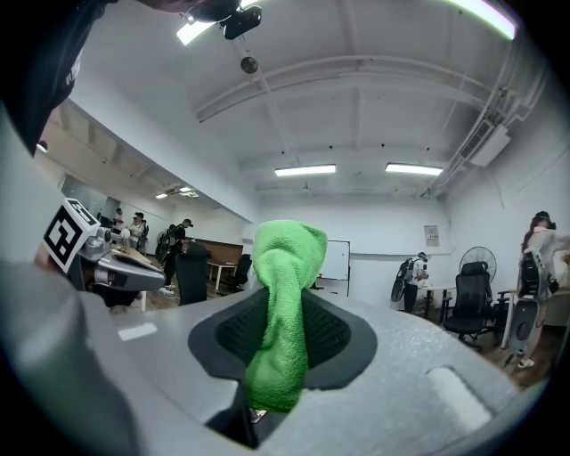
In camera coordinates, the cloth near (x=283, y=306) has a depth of 0.09 metres.
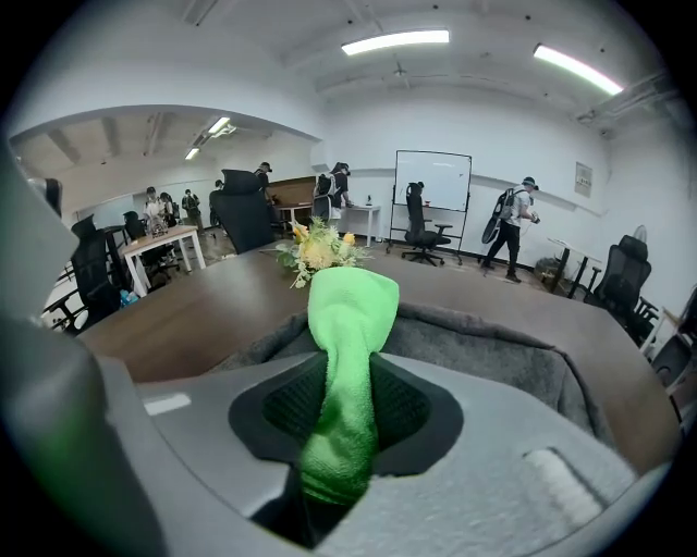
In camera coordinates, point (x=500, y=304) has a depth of 0.24 metres.
